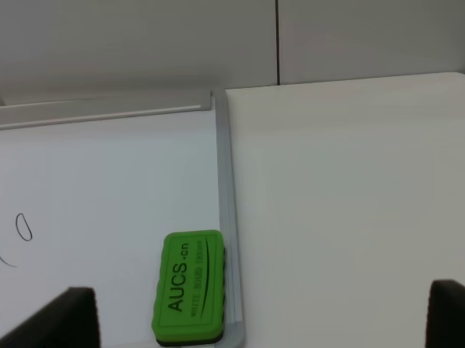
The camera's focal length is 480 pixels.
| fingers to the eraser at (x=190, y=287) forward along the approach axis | 25.2 centimetres |
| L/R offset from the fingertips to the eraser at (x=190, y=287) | Left 4.6 centimetres |
